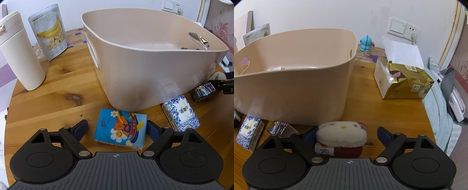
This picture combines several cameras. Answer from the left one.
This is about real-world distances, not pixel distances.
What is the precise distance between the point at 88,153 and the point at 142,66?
0.235 ft

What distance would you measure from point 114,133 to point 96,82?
0.111 m

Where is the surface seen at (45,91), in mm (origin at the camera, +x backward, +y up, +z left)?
(-193, 10, 147)

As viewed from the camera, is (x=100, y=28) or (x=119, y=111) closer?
(x=119, y=111)

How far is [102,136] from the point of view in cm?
12.7

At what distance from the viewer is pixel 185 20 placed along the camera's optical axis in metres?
0.211

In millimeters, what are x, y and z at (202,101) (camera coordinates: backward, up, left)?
(-180, -12, -186)

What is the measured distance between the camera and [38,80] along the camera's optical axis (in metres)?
0.191

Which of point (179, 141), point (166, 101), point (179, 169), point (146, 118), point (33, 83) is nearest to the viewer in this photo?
point (179, 169)

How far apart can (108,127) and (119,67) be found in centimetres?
7.7

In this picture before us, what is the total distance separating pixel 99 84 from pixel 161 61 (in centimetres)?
14.3

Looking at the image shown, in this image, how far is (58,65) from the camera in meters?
0.241

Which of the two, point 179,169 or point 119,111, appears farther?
point 119,111

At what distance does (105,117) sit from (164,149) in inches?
3.32

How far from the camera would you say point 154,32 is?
25.6cm

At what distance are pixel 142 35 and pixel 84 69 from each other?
0.177 metres

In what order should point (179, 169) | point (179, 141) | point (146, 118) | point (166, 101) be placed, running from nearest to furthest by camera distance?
point (179, 169)
point (179, 141)
point (146, 118)
point (166, 101)

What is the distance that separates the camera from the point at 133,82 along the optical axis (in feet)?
0.315

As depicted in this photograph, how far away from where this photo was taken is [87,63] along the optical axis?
24.1 centimetres

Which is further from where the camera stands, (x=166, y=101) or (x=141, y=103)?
(x=166, y=101)

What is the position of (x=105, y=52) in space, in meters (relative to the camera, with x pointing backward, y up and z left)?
(-0.081, 0.034, 0.009)

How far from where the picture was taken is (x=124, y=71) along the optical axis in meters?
0.086

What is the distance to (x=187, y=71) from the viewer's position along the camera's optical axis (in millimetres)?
100
